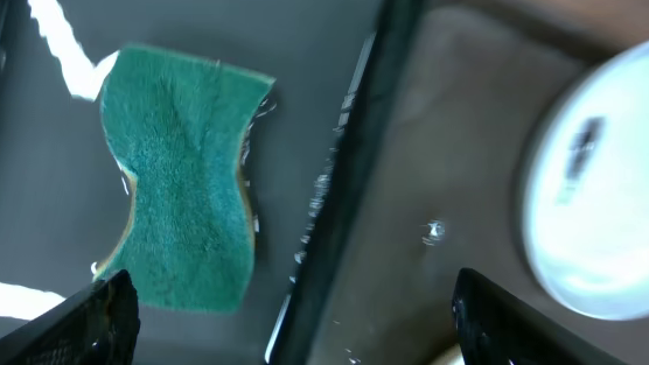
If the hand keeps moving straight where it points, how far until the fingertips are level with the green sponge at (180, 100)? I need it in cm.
9.2
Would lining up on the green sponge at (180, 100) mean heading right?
No
